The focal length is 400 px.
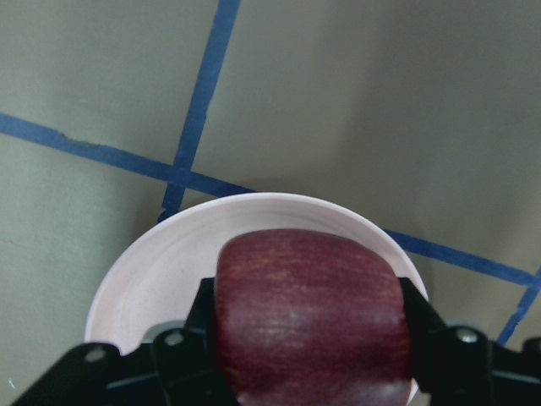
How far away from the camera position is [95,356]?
9.9 cm

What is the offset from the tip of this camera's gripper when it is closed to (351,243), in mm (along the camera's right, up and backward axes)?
(15, 23, 15)

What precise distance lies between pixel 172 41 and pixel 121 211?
94mm

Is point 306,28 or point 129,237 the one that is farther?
point 129,237

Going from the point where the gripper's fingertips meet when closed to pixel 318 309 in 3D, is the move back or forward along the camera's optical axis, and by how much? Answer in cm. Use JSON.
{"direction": "back", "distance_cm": 3.7}

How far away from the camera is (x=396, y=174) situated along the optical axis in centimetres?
22.6

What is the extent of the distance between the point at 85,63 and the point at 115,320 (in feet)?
0.452

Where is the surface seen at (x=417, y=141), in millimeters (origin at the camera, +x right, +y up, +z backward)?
(78, 33, -221)

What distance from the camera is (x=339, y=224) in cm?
21.3

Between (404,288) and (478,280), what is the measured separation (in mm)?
144

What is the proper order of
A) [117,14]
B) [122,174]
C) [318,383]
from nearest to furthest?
[318,383], [117,14], [122,174]

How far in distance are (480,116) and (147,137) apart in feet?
0.596

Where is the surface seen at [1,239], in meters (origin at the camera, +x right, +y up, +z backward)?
(-0.153, -0.021, -0.218)

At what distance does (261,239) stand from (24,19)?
15.6 cm

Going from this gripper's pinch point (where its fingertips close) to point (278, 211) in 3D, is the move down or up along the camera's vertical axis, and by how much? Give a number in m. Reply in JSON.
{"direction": "up", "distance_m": 0.033}

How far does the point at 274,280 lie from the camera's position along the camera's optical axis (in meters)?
0.126

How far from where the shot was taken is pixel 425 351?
4.59 inches

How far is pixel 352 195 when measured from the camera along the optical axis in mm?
227

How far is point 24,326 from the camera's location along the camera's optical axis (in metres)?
0.237

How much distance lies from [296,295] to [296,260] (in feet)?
0.041

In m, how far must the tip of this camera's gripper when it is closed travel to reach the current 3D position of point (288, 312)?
0.040

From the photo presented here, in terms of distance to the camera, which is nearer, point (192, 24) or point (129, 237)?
point (192, 24)

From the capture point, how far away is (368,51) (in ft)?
0.665

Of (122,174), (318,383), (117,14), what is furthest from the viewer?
(122,174)

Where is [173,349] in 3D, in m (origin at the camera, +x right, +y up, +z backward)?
(-0.027, -0.038, -0.102)

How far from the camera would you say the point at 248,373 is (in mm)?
117
